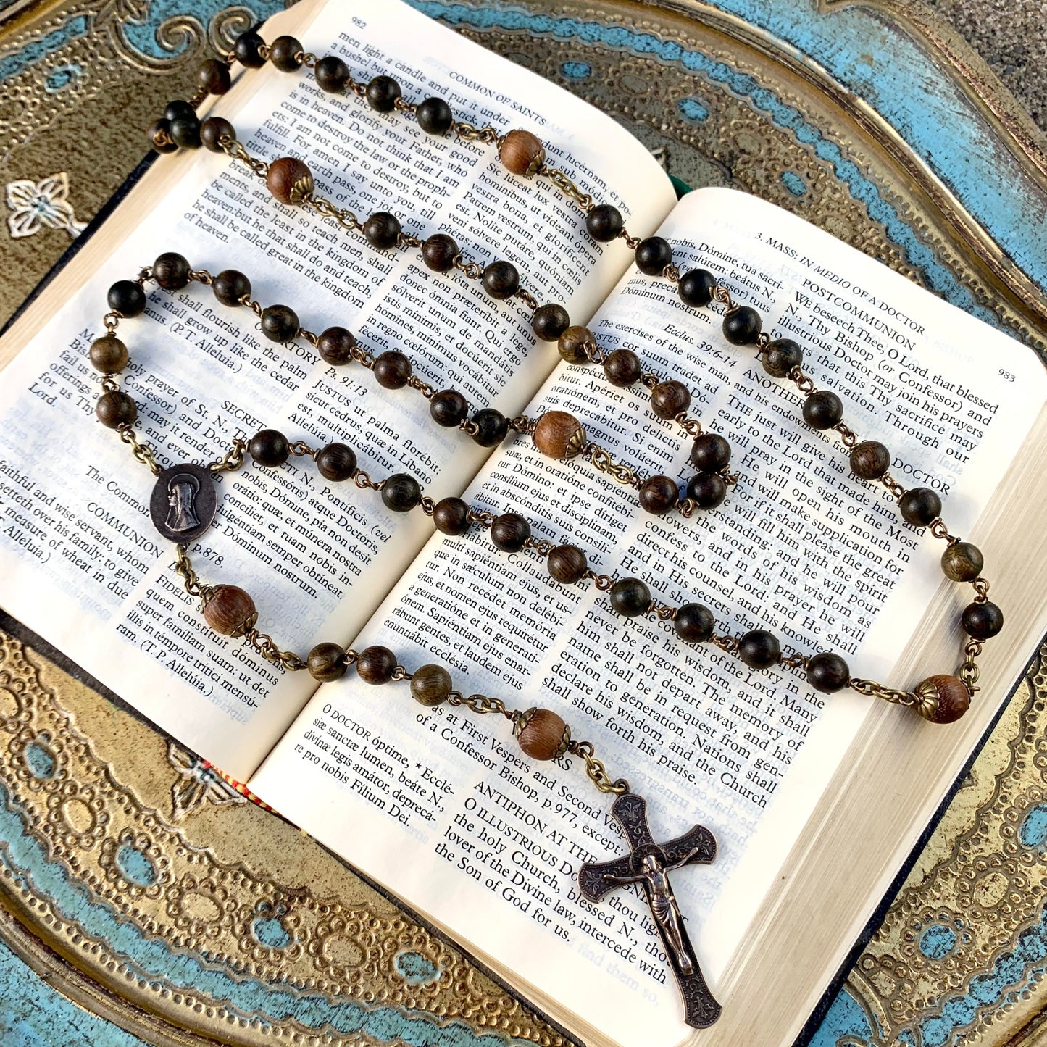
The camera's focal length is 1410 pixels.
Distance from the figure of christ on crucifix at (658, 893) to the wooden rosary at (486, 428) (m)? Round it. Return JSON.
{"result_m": 0.11}
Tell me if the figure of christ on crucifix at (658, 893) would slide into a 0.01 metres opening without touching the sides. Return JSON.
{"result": false}
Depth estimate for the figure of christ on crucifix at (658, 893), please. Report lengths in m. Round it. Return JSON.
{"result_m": 0.28}
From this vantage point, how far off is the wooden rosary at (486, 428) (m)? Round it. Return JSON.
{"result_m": 0.31}
